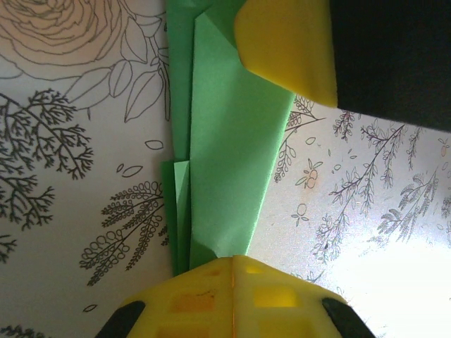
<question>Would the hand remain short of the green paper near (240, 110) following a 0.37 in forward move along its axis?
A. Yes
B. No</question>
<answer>A.</answer>
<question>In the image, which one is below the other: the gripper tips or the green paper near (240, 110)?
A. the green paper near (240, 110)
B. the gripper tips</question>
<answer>B.</answer>
